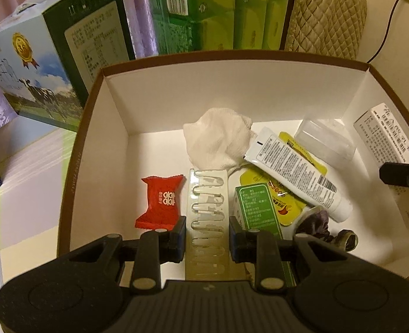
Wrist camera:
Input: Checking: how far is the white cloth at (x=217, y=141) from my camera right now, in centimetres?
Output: Depth: 25 cm.
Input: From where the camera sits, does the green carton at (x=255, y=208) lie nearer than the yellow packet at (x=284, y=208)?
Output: Yep.
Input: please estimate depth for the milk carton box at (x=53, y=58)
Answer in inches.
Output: The milk carton box at (x=53, y=58) sits about 7 in away.
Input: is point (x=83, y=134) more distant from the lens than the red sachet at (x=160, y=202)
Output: Nope.
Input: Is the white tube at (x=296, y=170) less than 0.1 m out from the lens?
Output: Nope.
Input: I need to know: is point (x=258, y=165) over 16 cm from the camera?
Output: Yep.
